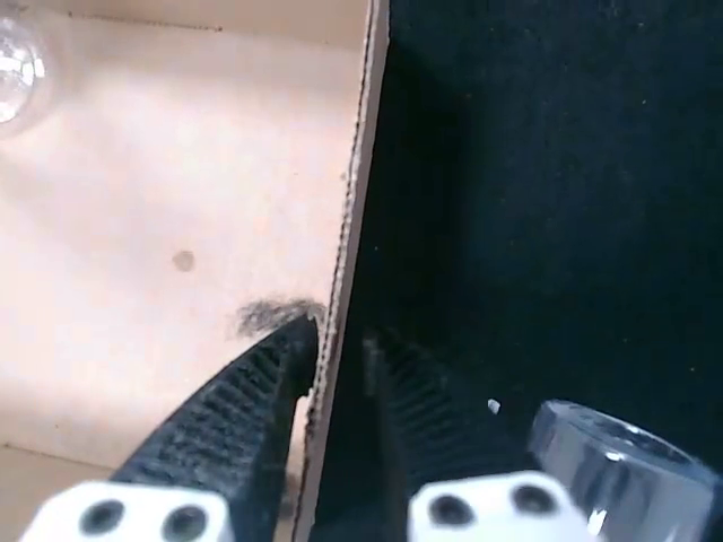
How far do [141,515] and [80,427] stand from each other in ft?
0.368

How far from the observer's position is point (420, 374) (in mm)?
111

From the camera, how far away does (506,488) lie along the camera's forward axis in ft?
0.258

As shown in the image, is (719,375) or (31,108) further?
(31,108)

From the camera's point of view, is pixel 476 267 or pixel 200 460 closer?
pixel 200 460

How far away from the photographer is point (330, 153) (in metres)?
0.153

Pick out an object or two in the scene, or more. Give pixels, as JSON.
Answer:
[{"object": "clear bottle", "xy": [616, 463]}]

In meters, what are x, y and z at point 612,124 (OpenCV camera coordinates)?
(0.070, -0.038, 0.140)

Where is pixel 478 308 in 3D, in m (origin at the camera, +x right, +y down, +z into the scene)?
(0.035, 0.013, 0.146)

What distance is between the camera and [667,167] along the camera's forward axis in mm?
138

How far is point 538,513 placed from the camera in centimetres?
7.4

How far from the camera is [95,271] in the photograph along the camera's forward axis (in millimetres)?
165

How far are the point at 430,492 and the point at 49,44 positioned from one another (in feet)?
0.557

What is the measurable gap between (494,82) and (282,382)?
99 mm

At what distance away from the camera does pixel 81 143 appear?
162mm

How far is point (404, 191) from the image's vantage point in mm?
147

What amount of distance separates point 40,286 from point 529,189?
6.10 inches
